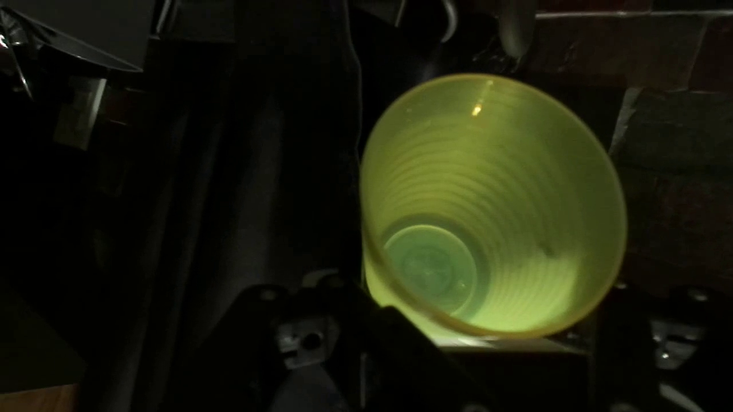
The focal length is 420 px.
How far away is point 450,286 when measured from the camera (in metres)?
0.197

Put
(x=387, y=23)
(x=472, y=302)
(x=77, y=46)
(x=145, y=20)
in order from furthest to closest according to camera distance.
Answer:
(x=145, y=20) > (x=77, y=46) > (x=387, y=23) > (x=472, y=302)

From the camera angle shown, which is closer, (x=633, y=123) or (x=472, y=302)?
(x=472, y=302)

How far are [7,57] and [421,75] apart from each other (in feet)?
0.963

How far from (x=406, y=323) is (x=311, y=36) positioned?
0.186m

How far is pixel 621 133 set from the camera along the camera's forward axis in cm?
25.4

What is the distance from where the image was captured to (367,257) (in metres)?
0.140

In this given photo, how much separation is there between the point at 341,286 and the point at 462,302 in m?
0.094

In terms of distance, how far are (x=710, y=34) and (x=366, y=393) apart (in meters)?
0.277

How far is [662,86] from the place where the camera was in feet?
0.812

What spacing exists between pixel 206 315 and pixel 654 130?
320mm

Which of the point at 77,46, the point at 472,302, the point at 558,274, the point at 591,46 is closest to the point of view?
the point at 558,274

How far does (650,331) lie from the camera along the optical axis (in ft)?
0.304

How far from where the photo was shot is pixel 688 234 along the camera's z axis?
0.231 m

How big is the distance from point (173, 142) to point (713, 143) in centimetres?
38.8

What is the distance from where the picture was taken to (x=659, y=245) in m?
0.237

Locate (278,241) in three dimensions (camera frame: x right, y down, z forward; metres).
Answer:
(-0.061, 0.022, 0.281)

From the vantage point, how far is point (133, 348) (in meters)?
0.366

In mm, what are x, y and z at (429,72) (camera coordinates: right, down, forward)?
(32, -73, 229)

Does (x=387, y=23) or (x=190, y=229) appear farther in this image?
(x=190, y=229)

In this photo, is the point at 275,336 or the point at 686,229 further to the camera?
the point at 686,229

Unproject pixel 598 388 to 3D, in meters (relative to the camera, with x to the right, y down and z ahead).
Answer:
(0.040, 0.032, 0.073)

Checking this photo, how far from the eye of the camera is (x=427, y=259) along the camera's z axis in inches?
7.93
